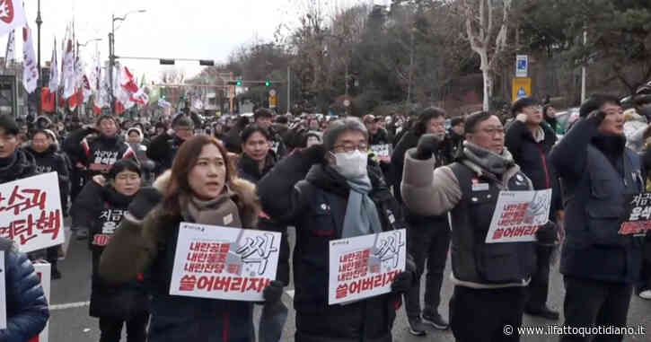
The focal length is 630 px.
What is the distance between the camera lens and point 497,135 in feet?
13.1

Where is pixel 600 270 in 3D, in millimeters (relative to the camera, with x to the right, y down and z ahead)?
(1744, 633, 4008)

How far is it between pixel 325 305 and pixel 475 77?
44.5m

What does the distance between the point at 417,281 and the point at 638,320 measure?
95.4 inches

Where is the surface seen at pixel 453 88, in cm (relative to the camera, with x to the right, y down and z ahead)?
(933, -605, 4622)

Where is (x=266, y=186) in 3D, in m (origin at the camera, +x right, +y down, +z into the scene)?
(-0.31, 0.08, 3.34)

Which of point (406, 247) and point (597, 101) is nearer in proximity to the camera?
point (406, 247)

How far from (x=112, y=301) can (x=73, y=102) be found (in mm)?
22186

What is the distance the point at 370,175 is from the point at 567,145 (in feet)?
4.78

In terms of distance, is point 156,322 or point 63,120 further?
point 63,120

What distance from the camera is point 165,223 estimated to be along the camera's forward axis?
9.29ft

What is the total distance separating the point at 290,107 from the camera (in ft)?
191

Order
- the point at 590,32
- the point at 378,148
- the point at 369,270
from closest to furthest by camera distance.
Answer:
1. the point at 369,270
2. the point at 378,148
3. the point at 590,32

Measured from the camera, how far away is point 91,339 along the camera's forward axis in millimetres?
5379

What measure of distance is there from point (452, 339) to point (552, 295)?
1.75m

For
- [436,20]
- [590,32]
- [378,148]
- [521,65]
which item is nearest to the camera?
[378,148]

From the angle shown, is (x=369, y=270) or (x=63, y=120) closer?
(x=369, y=270)

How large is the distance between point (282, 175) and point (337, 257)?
0.52 meters

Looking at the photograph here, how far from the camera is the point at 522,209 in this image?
156 inches

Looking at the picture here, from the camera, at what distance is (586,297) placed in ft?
13.3

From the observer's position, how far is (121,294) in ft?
14.1

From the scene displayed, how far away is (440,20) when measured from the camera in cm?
3616

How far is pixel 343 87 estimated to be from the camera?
51.2 m
